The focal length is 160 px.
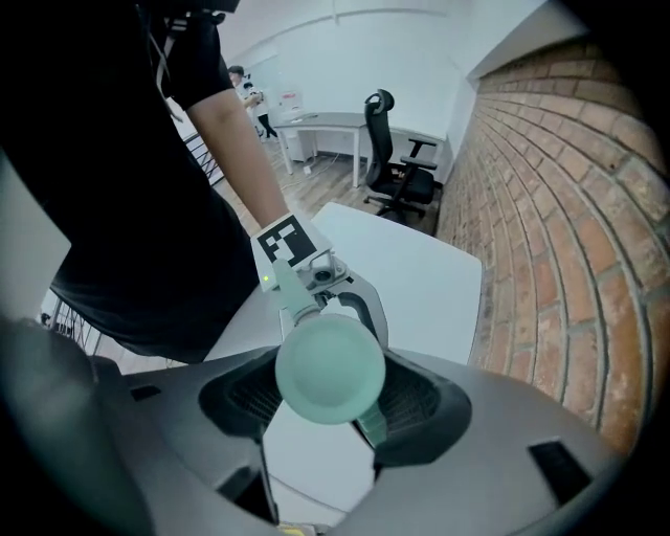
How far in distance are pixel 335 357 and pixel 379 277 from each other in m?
0.380

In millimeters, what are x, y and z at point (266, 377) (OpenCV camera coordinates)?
(-33, 54, 69)

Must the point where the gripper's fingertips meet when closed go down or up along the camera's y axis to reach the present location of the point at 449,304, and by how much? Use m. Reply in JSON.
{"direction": "down", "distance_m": 0.032}

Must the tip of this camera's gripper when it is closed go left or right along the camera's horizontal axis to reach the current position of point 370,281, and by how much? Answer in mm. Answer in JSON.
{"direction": "right", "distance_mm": 112}

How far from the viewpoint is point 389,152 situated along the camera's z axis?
3.750ft

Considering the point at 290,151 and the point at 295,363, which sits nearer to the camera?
the point at 295,363

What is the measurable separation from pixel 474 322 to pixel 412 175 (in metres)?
1.010

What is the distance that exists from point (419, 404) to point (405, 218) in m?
1.732

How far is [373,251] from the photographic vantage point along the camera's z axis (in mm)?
464

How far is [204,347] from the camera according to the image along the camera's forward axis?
1.099ft

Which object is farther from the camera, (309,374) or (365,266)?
(365,266)

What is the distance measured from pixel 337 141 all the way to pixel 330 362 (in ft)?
10.210

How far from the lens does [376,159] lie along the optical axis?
107.1cm

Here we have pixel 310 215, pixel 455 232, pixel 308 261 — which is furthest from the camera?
pixel 310 215

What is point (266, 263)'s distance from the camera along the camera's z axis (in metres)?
0.163

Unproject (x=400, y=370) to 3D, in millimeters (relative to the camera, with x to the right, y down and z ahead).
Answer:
(33, 47, 65)

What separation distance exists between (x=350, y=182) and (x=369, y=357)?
91.34 inches

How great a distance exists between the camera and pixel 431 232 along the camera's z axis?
1.394 meters

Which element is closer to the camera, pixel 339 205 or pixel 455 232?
pixel 339 205

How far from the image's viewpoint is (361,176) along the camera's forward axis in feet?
6.712

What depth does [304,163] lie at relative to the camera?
2.455m

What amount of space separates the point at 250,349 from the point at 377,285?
1.208 ft

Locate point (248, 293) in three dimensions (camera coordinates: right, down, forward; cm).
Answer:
(-23.7, 6.2, 42.2)

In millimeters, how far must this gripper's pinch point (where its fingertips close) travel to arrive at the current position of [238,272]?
351

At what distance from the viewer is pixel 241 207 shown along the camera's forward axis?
2.002 m

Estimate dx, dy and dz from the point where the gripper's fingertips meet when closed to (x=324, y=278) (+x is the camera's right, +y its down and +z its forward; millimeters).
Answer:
(0, -46, 53)

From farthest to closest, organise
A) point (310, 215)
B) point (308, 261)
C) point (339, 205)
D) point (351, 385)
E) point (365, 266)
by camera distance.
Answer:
point (310, 215), point (339, 205), point (365, 266), point (308, 261), point (351, 385)
